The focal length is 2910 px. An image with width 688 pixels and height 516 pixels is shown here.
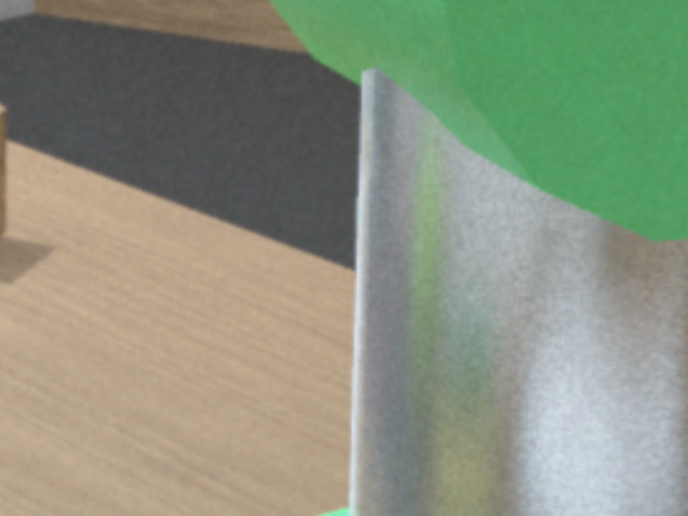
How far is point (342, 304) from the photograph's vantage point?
0.802m

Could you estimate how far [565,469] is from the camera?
458 mm

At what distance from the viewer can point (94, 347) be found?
0.756 metres

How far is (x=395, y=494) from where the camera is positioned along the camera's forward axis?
47.4cm

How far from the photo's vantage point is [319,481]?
2.170 ft
